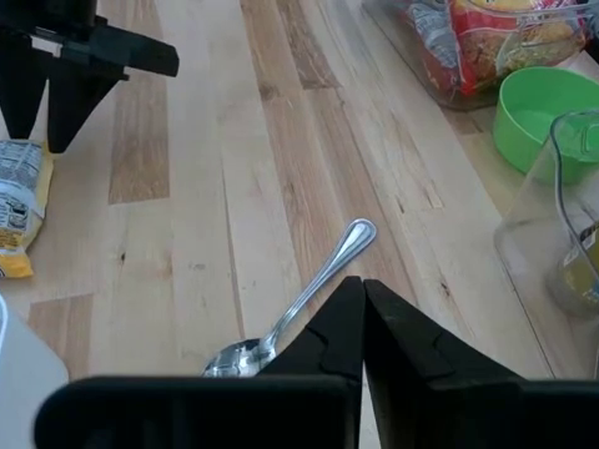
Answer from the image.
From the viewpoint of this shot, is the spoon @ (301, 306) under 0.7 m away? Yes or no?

yes

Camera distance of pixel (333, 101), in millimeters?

Looks like 403 mm.

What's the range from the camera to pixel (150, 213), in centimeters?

Roughly 32.0 cm.

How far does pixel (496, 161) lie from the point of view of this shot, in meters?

It's 0.364 m away.

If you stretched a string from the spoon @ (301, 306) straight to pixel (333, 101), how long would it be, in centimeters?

Best guess: 22.0 cm.

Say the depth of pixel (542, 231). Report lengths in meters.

0.321 m.

